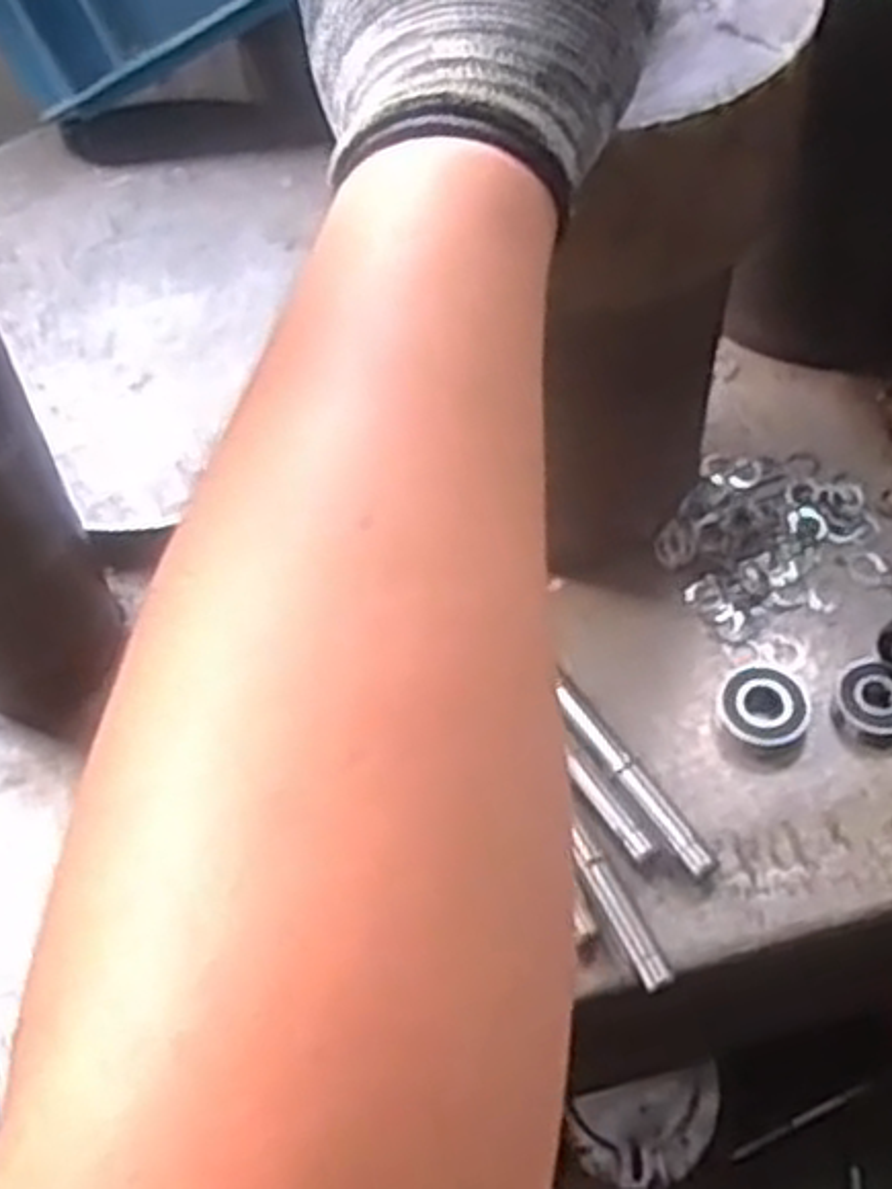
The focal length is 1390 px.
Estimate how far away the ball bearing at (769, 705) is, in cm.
51.7
